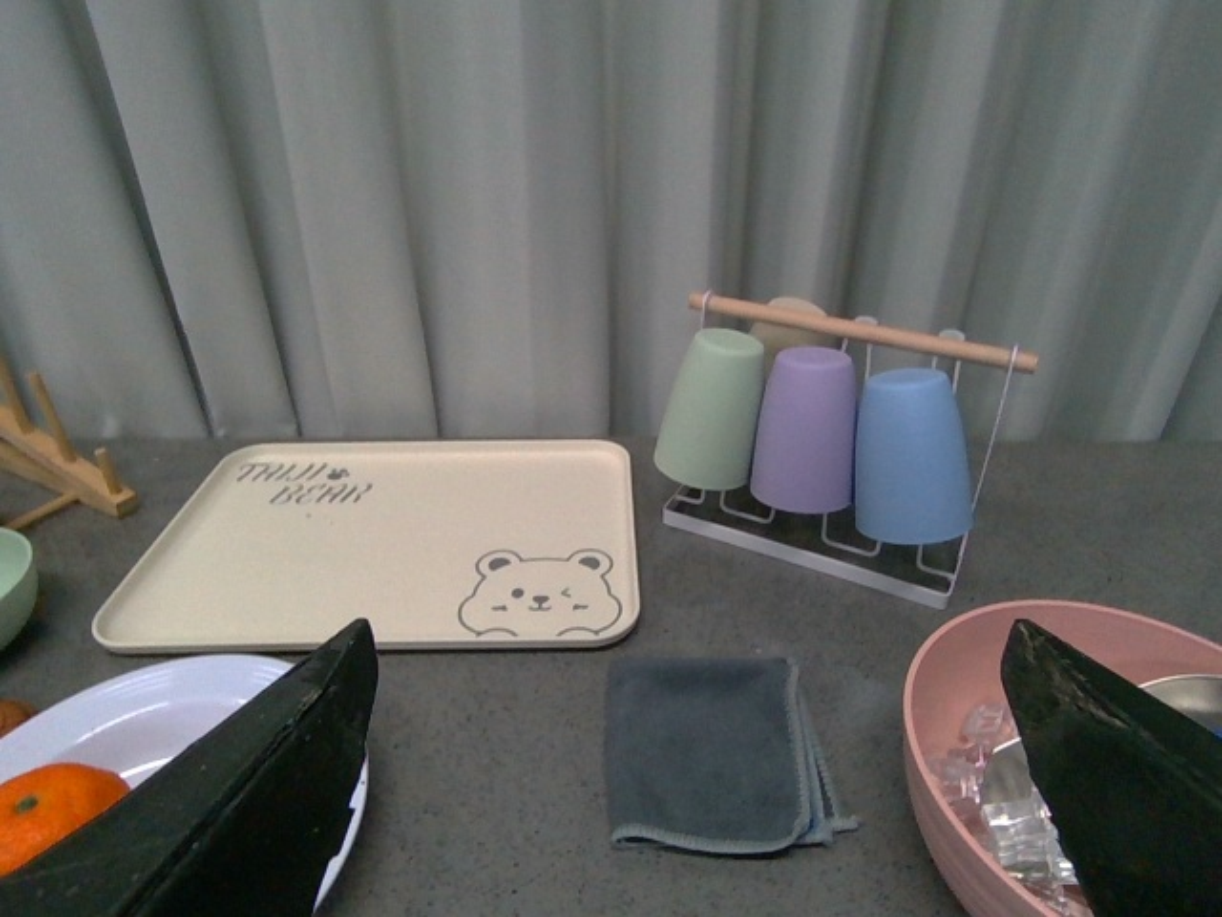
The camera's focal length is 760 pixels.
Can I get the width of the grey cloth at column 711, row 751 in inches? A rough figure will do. 5 inches
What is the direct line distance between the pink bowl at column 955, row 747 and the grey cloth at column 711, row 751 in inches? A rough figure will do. 5 inches
